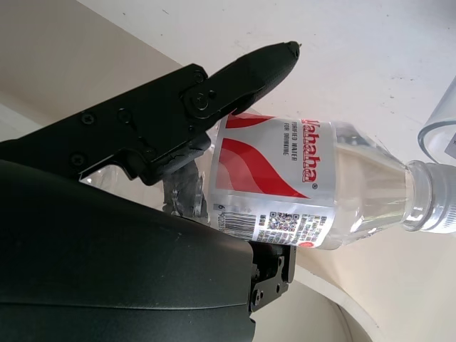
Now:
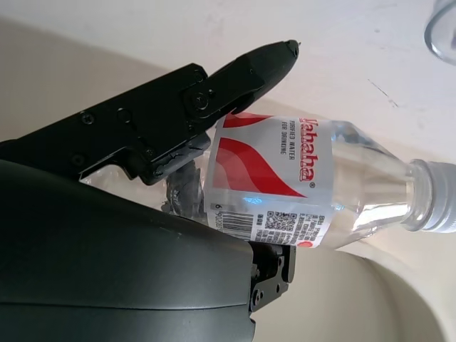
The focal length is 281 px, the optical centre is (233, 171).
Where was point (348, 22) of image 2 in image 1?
[367, 82]
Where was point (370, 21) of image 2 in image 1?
[388, 87]
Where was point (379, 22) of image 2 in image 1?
[396, 90]
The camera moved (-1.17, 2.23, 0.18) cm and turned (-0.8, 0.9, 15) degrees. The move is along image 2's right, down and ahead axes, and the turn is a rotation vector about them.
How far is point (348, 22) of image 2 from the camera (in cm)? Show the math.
In image 1: (367, 82)
Lens distortion: small
With the camera's turn undone = (367, 82) rotated by (0.8, -0.9, -15) degrees = (334, 47)
Parallax in y = 47 - 22 = 25 px
Pixels from centre = 47 - 171 = -124 px
Depth = (focal length * move down - pixels from centre * move ahead) / parallax = (281 * 2.23 - (-124) * 0.18) / 25 = (626.63 - (-22.32)) / 25 = 648.95 / 25 = 26.0 cm
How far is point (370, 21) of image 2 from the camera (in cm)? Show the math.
In image 1: (388, 87)
Lens distortion: small
With the camera's turn undone = (388, 87) rotated by (0.8, -0.9, -15) degrees = (356, 47)
Parallax in y = 47 - 21 = 26 px
Pixels from centre = 47 - 171 = -124 px
Depth = (focal length * move down - pixels from centre * move ahead) / parallax = (281 * 2.23 - (-124) * 0.18) / 26 = (626.63 - (-22.32)) / 26 = 648.95 / 26 = 25.0 cm
